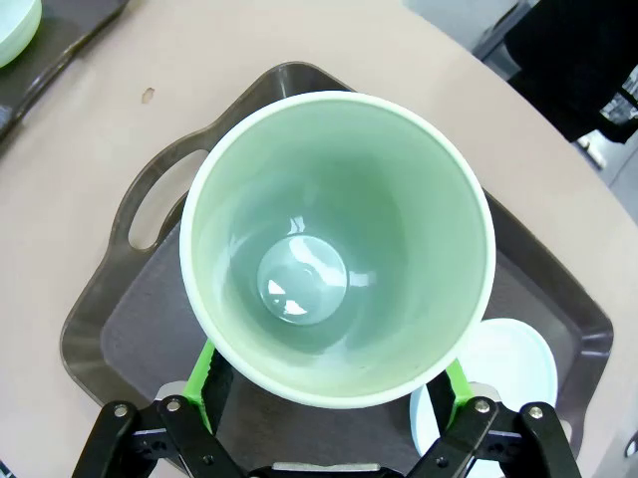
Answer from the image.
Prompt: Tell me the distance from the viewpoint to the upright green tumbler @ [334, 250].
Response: 19.6 cm.

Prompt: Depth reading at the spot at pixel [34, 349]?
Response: 21.6 cm.

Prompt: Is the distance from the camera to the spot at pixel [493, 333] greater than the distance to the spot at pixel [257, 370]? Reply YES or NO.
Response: YES.

